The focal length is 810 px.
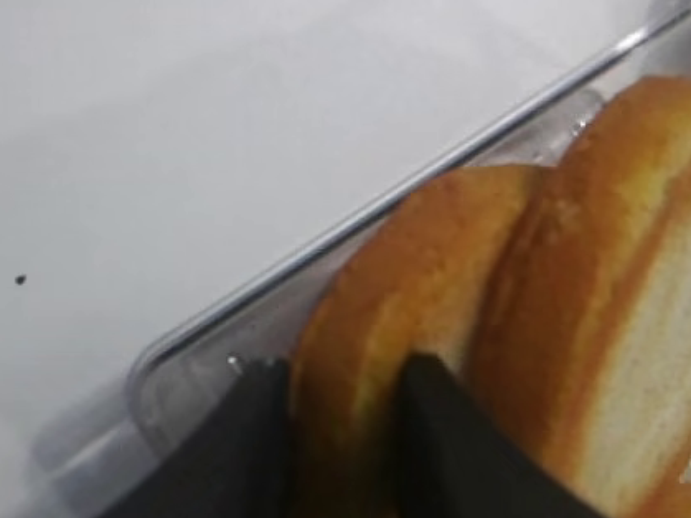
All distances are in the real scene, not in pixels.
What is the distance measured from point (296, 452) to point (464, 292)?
0.112ft

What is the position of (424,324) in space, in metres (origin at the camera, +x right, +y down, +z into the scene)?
(0.011, 0.009, 0.117)

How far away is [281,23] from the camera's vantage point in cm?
18.2

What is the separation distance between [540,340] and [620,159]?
30 millimetres

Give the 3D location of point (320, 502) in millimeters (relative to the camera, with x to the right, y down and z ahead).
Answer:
(-4, 35, 116)

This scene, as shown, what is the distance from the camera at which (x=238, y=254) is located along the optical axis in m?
0.181

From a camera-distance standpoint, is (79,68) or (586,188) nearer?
(586,188)

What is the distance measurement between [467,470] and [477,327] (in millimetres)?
40

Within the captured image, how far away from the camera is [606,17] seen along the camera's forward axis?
0.195 meters

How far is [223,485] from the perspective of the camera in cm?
8.2

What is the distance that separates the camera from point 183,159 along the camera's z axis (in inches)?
7.04

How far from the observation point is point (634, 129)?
0.409 ft

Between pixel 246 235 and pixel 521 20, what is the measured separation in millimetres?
82

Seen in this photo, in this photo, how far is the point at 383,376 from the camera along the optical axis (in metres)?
0.114

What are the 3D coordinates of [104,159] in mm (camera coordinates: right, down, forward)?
(-53, -22, 176)

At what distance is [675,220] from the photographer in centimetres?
12.4

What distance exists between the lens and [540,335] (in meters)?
0.115

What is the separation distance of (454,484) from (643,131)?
6.9cm

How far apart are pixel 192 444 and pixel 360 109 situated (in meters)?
0.111

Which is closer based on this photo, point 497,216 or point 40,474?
point 497,216
